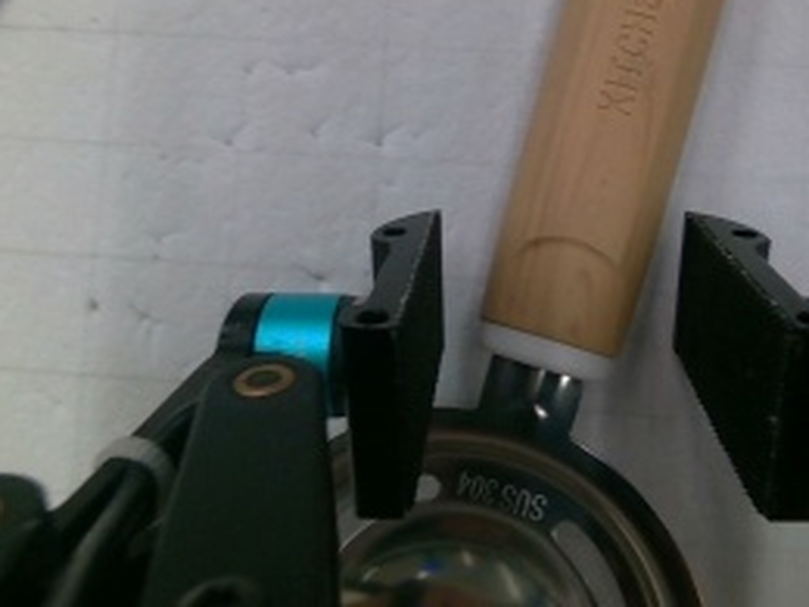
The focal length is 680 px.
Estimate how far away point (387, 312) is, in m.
0.071
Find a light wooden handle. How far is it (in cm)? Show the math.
Location: (617, 107)
Edge pixels: (542, 83), (688, 125)
Apparent size = sqrt((688 - 542)^2 + (125 - 83)^2) = 152 px
Actual size ≈ 2.3 cm
Distance from the camera = focal length * actual size / apparent size = 680 * 2.3 / 152 = 10.3 cm
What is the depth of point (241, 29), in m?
0.117
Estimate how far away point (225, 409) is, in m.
0.061
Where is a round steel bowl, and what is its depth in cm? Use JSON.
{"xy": [508, 546], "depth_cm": 9.8}
